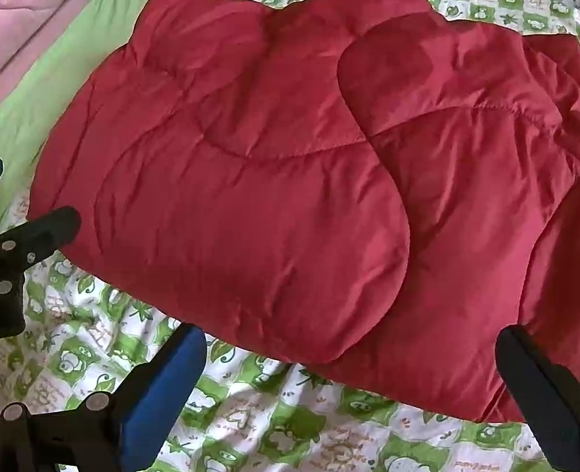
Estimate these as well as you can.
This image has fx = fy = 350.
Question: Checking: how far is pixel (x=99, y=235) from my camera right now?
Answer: Its depth is about 223 millimetres.

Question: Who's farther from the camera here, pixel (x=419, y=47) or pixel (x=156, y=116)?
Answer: Pixel (x=156, y=116) is more distant.

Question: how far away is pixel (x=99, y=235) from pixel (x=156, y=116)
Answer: It comes to 92 millimetres.

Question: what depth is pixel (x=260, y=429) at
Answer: Approximately 224 millimetres.

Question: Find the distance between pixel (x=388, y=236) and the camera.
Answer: 164 millimetres.

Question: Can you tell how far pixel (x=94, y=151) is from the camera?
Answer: 244 millimetres.

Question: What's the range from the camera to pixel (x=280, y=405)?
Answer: Pixel (x=280, y=405) sits about 227 millimetres away.

